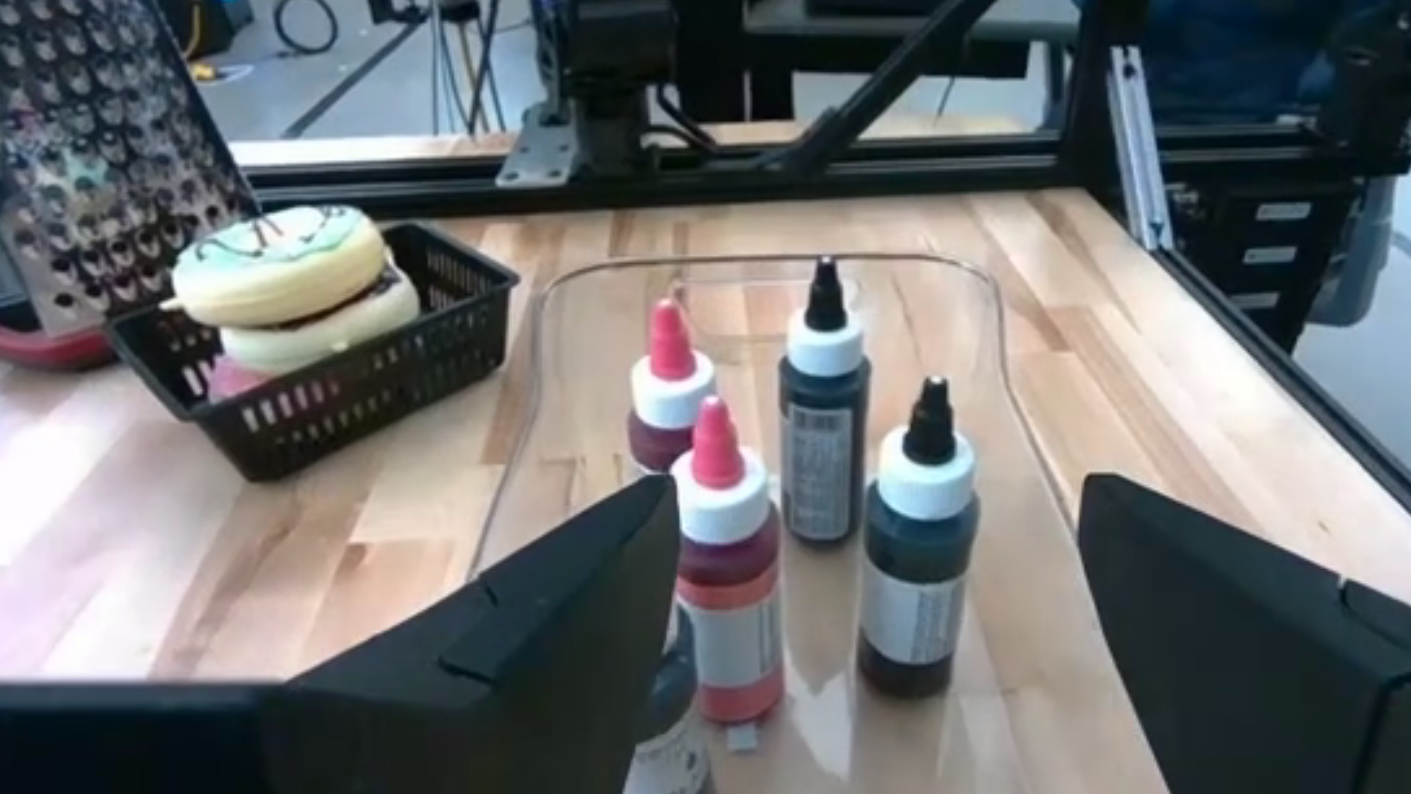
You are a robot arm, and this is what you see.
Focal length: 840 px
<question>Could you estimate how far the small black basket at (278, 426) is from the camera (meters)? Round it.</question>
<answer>0.36 meters</answer>
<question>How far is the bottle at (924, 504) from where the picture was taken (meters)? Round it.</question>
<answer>0.24 meters</answer>
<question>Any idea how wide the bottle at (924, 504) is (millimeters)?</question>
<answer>31 millimeters</answer>
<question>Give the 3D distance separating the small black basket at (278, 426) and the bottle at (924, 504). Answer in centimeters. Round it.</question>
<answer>29 centimeters</answer>
